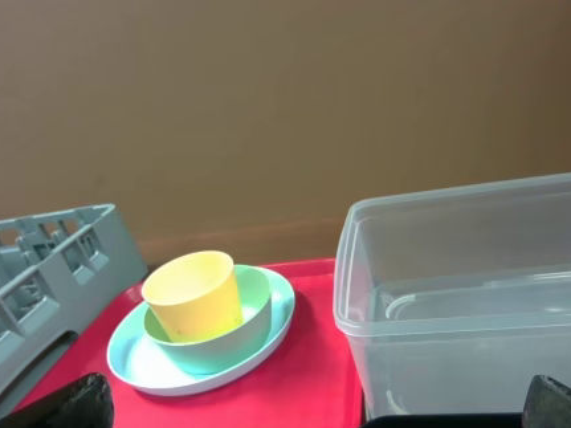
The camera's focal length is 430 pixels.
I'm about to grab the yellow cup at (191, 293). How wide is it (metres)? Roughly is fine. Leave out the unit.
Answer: 0.07
